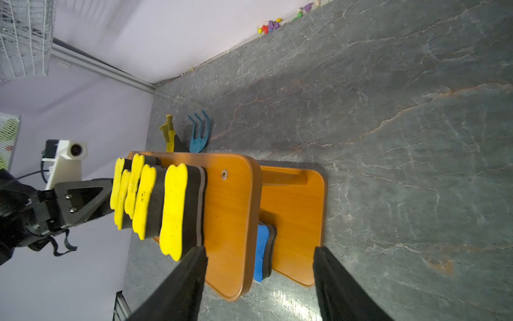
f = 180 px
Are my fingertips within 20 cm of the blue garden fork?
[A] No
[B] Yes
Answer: A
